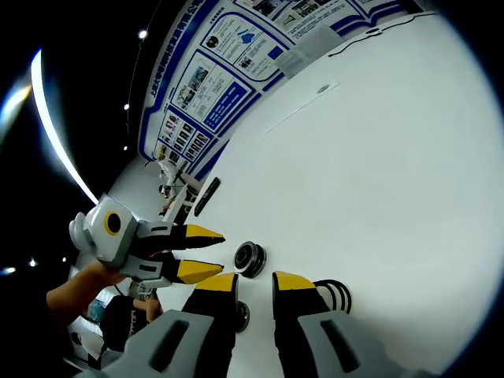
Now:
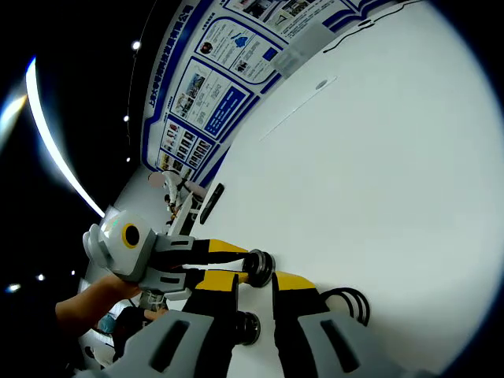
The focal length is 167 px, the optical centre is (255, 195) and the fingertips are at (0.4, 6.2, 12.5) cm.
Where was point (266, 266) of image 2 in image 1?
[258, 257]
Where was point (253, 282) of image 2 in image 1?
[245, 272]
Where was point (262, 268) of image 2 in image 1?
[254, 259]
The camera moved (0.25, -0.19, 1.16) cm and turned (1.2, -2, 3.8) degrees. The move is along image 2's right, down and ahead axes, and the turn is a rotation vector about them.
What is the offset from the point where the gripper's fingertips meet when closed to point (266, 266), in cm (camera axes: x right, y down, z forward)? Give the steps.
Match in image 1: (258, 257)
Lens distortion: small
With the camera's turn undone = (258, 257) rotated by (-1.2, 2, -3.8) degrees = (268, 261)
Parallax in y = 261 - 266 = -5 px, too small to triangulate
Estimated depth ≈ 16.2 cm
Right of the camera ≈ 1.2 cm
Down from the camera ≈ 7.4 cm
Offset = (right, down, depth) - fingertips = (1.2, 7.4, 16.2) - (0.4, 6.2, 12.5) = (0.8, 1.2, 3.7) cm
Between the fingers? no
